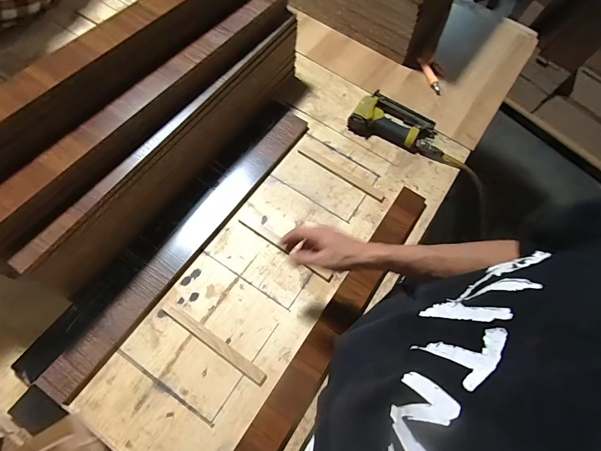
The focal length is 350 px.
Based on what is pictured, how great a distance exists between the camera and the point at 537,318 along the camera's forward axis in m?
0.237

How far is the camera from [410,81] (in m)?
1.022

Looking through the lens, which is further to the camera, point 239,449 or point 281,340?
point 281,340

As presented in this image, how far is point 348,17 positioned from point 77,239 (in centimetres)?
91.6

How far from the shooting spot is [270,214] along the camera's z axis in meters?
0.780

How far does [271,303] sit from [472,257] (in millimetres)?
385

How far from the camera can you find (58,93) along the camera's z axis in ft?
1.760

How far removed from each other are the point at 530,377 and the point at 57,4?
1368 millimetres

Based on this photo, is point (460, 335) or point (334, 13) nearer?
point (460, 335)

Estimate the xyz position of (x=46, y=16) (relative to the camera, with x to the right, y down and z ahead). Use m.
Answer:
(-0.723, -0.595, 0.992)

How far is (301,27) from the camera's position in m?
1.100

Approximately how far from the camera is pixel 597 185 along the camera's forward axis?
197.5cm

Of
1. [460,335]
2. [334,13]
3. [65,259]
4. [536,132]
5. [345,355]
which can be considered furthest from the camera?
[536,132]

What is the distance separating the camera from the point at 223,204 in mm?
768

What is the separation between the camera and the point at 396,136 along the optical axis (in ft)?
2.958

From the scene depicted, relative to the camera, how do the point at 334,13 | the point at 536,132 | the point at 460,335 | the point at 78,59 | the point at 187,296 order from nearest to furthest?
the point at 460,335 → the point at 78,59 → the point at 187,296 → the point at 334,13 → the point at 536,132

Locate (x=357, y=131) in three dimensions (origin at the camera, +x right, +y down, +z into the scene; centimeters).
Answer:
(14.7, -24.4, 90.3)

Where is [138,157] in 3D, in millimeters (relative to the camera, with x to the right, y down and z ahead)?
(-287, -121, 619)

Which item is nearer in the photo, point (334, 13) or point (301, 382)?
point (301, 382)

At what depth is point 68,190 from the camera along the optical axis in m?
0.558

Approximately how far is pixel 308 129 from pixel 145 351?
621mm

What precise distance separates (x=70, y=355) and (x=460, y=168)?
94.1 centimetres

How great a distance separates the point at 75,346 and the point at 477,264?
2.233ft
